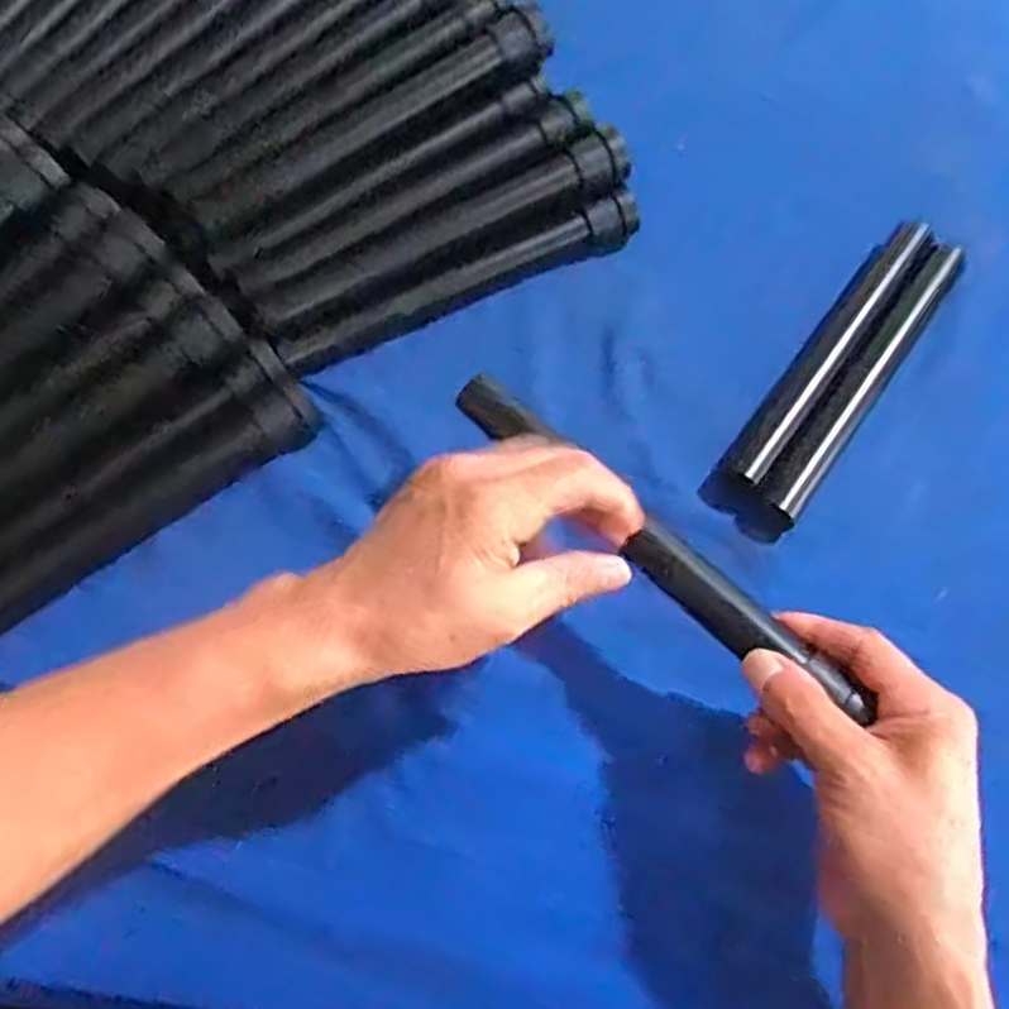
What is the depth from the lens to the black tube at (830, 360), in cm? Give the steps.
Edges: (920, 222), (736, 475)
Actual size across the view ~ 18.9 cm
Apparent size = sqrt((920 - 736)**2 + (475 - 222)**2) = 313 px
Focal length ~ 870 px
Distance = focal length * actual size / apparent size = 870 * 18.9 / 313 = 52.5 cm
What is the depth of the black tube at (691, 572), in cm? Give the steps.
Edges: (459, 391), (866, 726)
Actual size across the view ~ 25.0 cm
Apparent size = sqrt((866 - 459)**2 + (726 - 391)**2) = 527 px
Distance = focal length * actual size / apparent size = 870 * 25.0 / 527 = 41.3 cm
